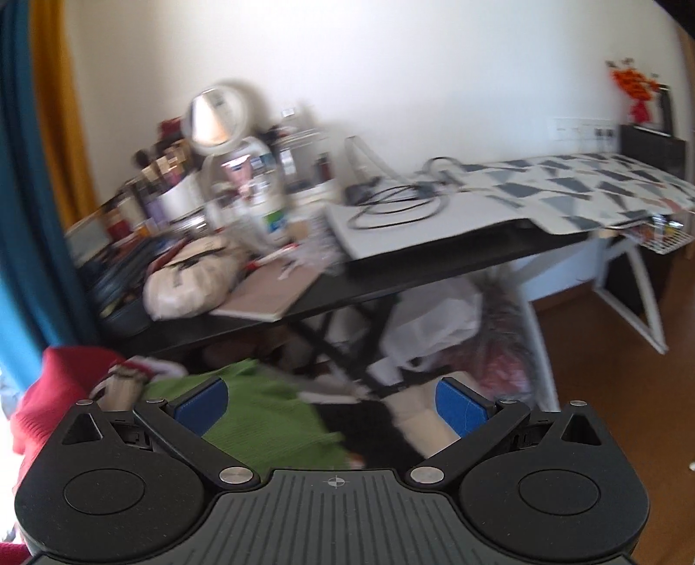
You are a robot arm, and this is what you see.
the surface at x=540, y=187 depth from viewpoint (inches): 27.4
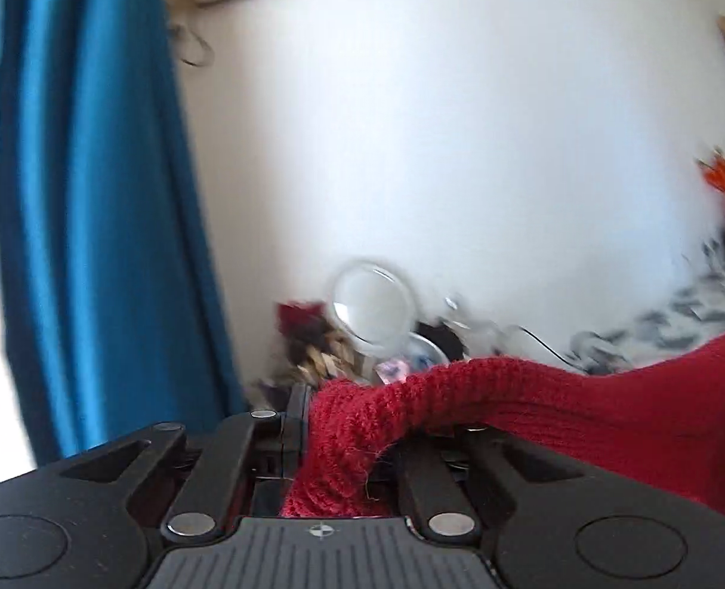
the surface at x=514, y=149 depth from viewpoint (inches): 47.0
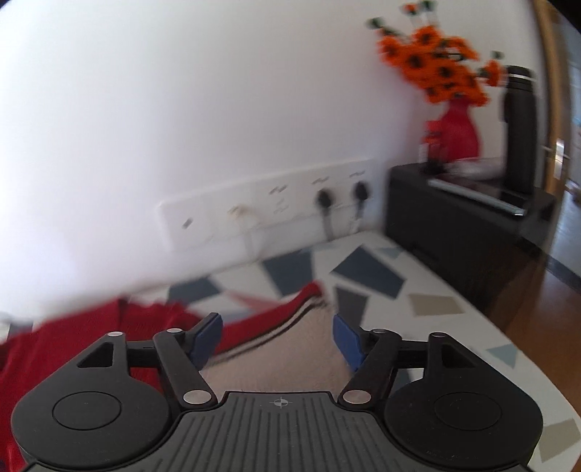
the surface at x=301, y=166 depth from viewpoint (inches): 17.6
